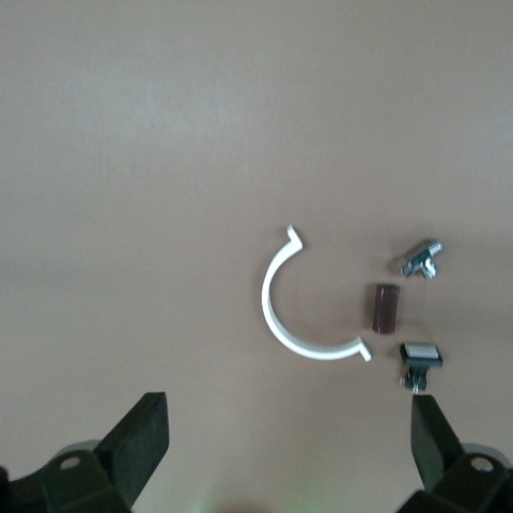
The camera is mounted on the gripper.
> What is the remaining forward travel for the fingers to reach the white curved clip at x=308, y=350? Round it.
15 in
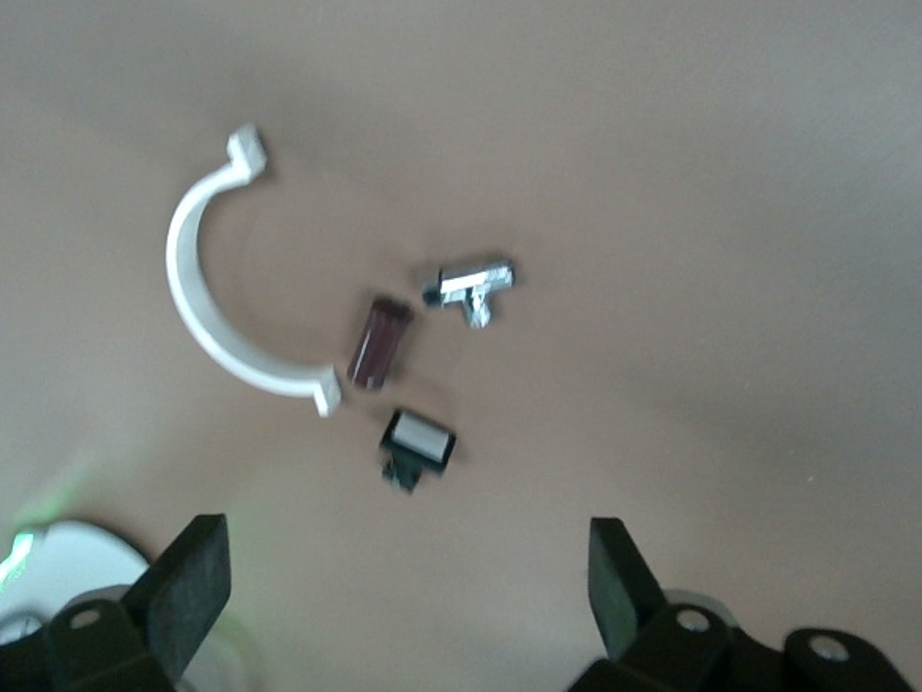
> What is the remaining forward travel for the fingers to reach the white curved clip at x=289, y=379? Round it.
11 in
